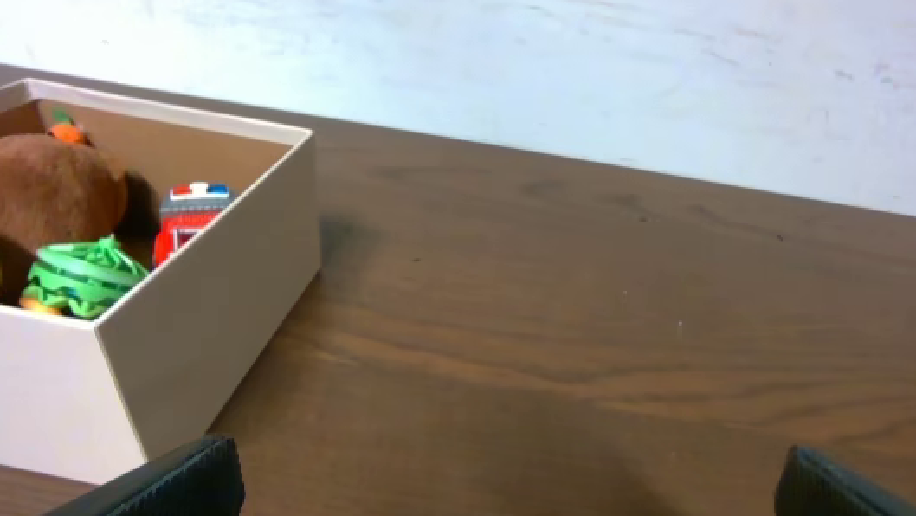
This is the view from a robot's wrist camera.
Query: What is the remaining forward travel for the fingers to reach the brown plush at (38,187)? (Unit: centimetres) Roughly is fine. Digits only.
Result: 20
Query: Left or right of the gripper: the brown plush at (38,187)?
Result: left
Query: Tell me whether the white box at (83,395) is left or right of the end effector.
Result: left
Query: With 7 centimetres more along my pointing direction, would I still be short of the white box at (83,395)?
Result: yep
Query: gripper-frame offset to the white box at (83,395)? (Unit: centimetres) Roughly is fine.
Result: left: 16; down: 5; forward: 10
